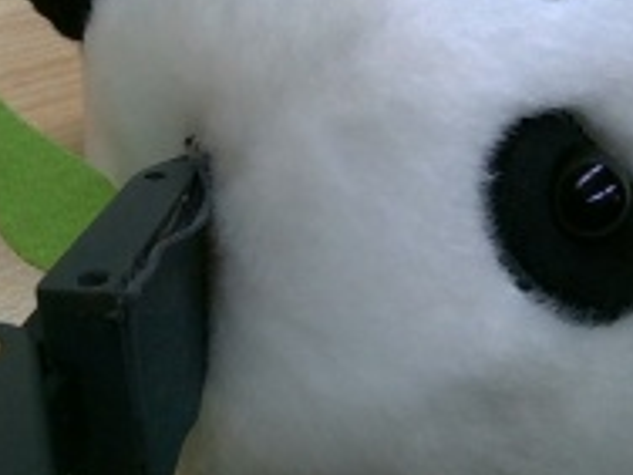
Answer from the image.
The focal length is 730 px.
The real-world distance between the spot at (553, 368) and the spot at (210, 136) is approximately 5 cm.
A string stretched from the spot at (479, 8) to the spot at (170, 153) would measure 4 cm.
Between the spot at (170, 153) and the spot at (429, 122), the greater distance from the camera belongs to the spot at (170, 153).
